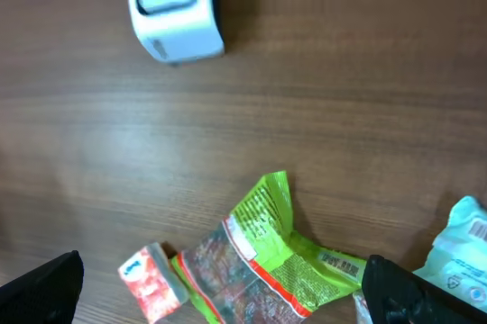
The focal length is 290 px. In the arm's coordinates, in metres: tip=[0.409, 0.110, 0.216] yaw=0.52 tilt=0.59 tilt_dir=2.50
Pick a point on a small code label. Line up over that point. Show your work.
Small code label: pixel (482, 230)
Spot straight below the gripper: (274, 219)
Error right in the picture ≈ 0.166 m
Error up in the picture ≈ -0.005 m
Picture right, in the arm's axes = (cos(yaw), sin(yaw)) = (cos(0.52), sin(0.52)) = (0.868, 0.497)
Picture up, in the arm's axes = (-sin(yaw), cos(yaw)) = (-0.497, 0.868)
Move = error right * picture right + error up * picture up = 0.166 * (0.868, 0.497) + (-0.005) * (-0.497, 0.868) = (0.147, 0.078) m
Target = tip + move = (0.409, 0.110) + (0.147, 0.078) = (0.556, 0.188) m
Length of the move = sqrt(0.147^2 + 0.078^2) = 0.166 m
Already lined up (within 0.02 m)? 0.166 >= 0.02, so no
